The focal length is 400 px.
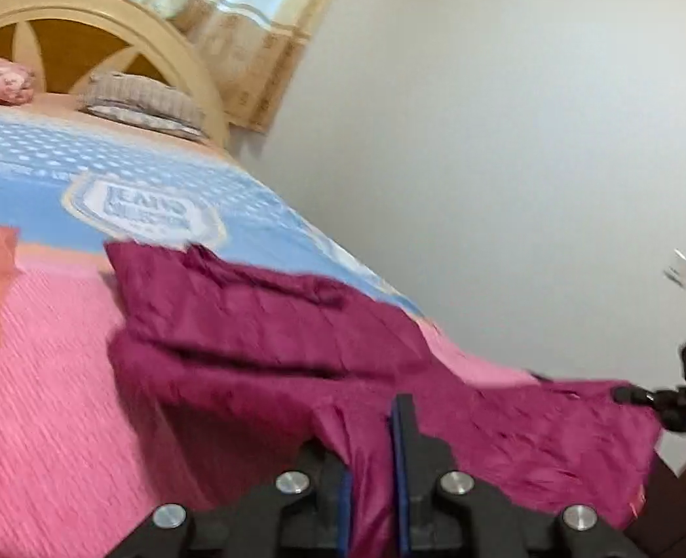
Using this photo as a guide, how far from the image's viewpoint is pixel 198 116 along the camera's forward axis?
5.157ft

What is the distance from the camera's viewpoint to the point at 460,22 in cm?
180.0

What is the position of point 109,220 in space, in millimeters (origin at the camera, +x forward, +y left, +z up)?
(597, 402, 104)

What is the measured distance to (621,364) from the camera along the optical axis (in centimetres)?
115.8

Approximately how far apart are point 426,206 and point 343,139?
0.777m

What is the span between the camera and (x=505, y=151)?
1.588m

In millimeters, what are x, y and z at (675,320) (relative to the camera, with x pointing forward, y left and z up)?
(1032, -1153, -127)

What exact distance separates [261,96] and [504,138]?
48.16 inches

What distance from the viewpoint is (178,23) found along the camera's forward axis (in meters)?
1.475

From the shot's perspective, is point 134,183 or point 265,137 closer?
point 134,183

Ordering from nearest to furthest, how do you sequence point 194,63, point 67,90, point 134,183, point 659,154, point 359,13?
point 134,183 < point 659,154 < point 67,90 < point 194,63 < point 359,13

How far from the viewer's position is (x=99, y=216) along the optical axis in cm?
59.3

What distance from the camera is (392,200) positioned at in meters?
2.006

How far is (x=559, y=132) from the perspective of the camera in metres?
1.411

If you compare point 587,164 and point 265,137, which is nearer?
point 587,164

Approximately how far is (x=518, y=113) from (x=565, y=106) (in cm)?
22.4

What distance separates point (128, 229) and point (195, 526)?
2.145ft

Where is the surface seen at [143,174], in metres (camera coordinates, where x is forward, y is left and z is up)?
(0.885, 0.499, 0.264)

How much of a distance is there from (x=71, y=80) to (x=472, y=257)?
196.8 centimetres

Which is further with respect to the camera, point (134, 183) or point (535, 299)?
point (535, 299)

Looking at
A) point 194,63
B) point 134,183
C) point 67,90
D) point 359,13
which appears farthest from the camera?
point 359,13

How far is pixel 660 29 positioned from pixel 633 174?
76.2cm

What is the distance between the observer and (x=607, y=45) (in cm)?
125.2
